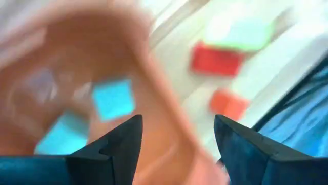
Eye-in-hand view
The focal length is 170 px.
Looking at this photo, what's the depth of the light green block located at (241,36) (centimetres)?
around 17.9 centimetres

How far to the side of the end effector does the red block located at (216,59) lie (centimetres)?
right 5.0 centimetres

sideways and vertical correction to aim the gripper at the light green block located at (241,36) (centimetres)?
right 7.2 centimetres, up 5.3 centimetres

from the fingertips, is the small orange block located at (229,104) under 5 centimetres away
no

